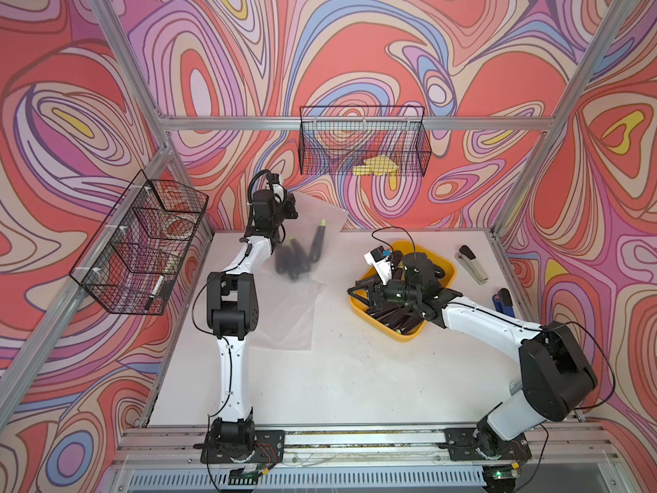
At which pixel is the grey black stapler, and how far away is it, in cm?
(464, 257), 110.4 cm
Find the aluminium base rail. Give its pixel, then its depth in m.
(138, 449), 0.758 m
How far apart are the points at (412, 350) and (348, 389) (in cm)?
22.5
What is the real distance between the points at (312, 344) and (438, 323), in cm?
43.7
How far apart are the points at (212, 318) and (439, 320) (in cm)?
47.4
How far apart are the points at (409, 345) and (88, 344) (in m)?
0.817
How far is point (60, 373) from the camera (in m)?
0.602
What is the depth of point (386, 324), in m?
0.921
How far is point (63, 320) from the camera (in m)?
0.581
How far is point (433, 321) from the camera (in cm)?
66.3
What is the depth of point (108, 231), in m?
0.708
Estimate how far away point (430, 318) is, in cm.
64.6
